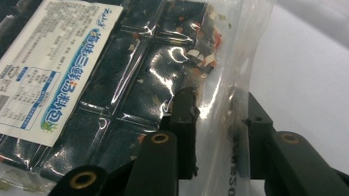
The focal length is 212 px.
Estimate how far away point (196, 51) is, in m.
0.12
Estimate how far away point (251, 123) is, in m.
0.07
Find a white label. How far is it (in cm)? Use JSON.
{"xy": [50, 64], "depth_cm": 12.3}
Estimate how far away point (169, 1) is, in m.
0.14
